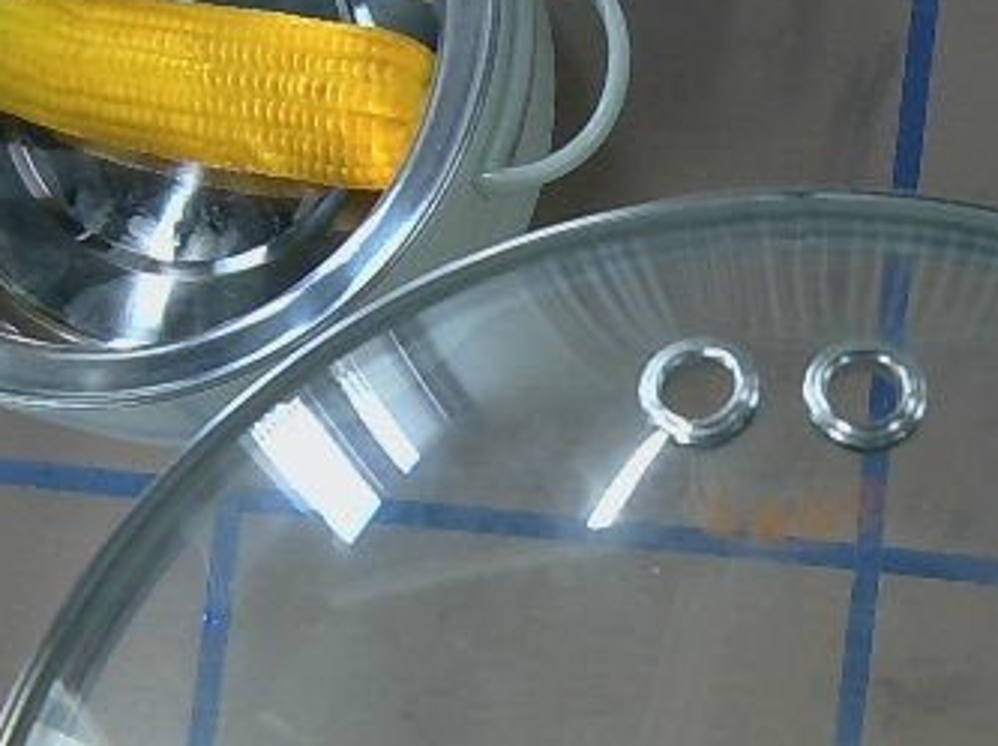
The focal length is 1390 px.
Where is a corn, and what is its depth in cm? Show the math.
Position in the image: (283, 97)
Edges: (149, 152), (172, 1)
Span in the image = sqrt((172 - 149)^2 + (152 - 1)^2) = 153 px
True span: about 4.8 cm
Distance = focal length * true span / span in the image = 1390 * 4.8 / 153 = 43.6 cm
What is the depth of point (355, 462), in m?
0.232
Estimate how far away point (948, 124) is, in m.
0.514
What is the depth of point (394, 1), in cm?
46.5
